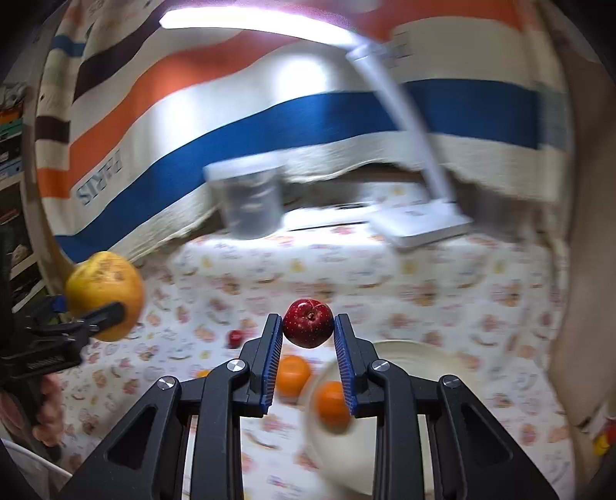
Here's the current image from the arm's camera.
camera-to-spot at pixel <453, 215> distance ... 26.1 centimetres
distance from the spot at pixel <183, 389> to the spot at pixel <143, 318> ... 43.1 centimetres
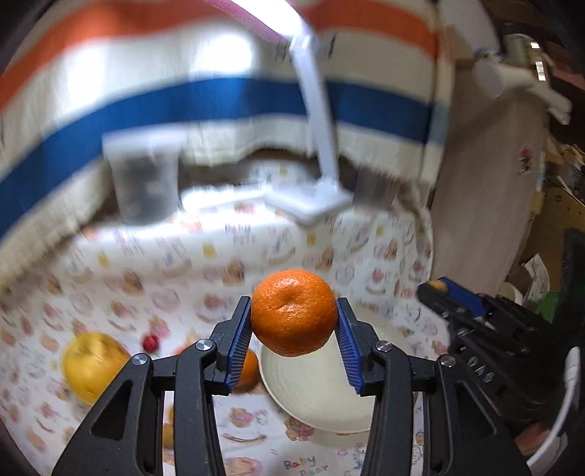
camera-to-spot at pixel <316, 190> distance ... 33.0 centimetres
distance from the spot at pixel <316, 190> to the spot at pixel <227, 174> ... 14.1 centimetres
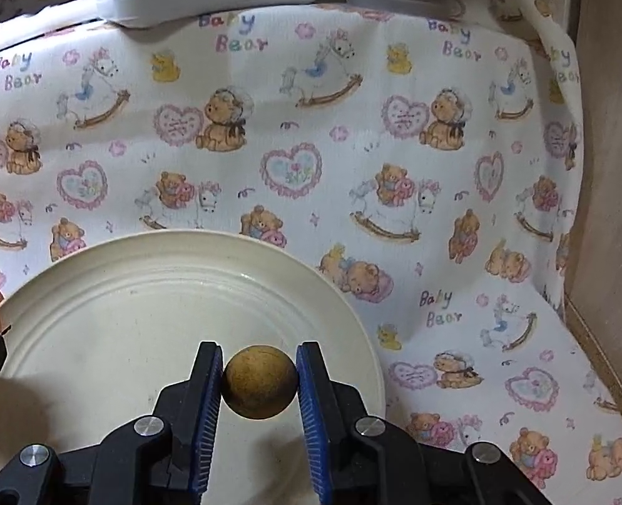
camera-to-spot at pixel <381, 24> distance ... 19.0 centimetres
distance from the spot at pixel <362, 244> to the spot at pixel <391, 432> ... 15.8 centimetres
